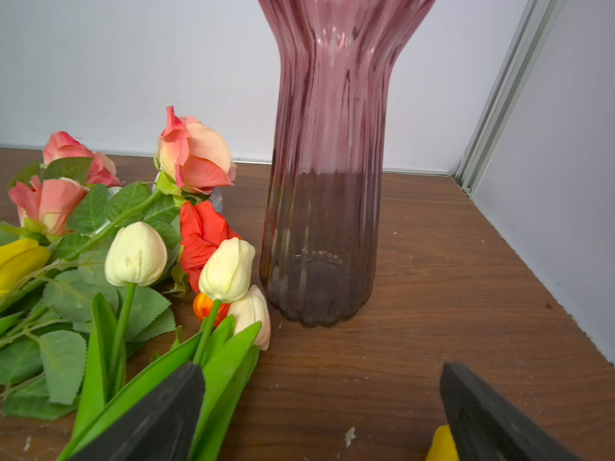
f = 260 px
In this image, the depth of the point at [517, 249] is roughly thirty-eight centimetres.
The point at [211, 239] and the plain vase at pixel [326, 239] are twelve centimetres apart.
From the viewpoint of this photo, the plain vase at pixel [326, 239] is seventeen centimetres away.
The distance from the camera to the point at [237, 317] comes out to nineteen centimetres.
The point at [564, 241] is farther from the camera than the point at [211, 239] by eight centimetres.
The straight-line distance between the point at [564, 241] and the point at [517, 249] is seven centimetres.
